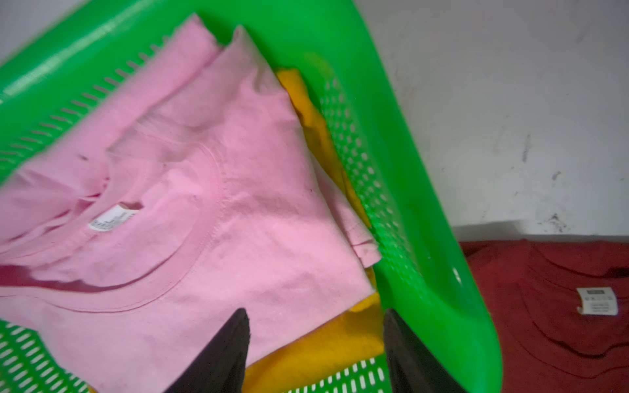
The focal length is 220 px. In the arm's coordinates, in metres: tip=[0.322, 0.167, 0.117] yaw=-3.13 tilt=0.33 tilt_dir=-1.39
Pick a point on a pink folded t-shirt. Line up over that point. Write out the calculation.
Pink folded t-shirt: at (204, 204)
Spot straight below the gripper: (321, 257)
Offset right in the image: about -0.084 m
Offset up in the image: about 0.035 m
Image right, in the arm's axes = (cos(yaw), sin(yaw)) = (cos(-3.13), sin(-3.13)) = (-1.000, -0.012)
Image up, in the arm's axes = (-sin(yaw), cos(yaw)) = (0.012, -1.000)
Move = offset right * image right + offset up * image up = -0.084 * (-1.000, -0.012) + 0.035 * (0.012, -1.000) = (0.084, -0.034) m
Goal = tip + move = (0.322, 0.167) + (0.084, -0.034) = (0.406, 0.133) m
Length of the move = sqrt(0.084^2 + (-0.034)^2) = 0.091 m
Lined up before the move (within 0.02 m)? 0.091 >= 0.02, so no
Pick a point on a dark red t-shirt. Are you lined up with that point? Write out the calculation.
Dark red t-shirt: at (551, 306)
Spot straight below the gripper: (321, 257)
Offset right in the image: about 0.196 m
Offset up in the image: about -0.050 m
Image right, in the arm's axes = (cos(yaw), sin(yaw)) = (cos(-3.13), sin(-3.13)) = (-1.000, -0.012)
Image up, in the arm's axes = (-sin(yaw), cos(yaw)) = (0.012, -1.000)
Move = offset right * image right + offset up * image up = 0.196 * (-1.000, -0.012) + (-0.050) * (0.012, -1.000) = (-0.197, 0.048) m
Goal = tip + move = (0.322, 0.167) + (-0.197, 0.048) = (0.125, 0.215) m
Length of the move = sqrt((-0.197)^2 + 0.048^2) = 0.203 m
Lined up (within 0.02 m)? 0.203 >= 0.02, so no
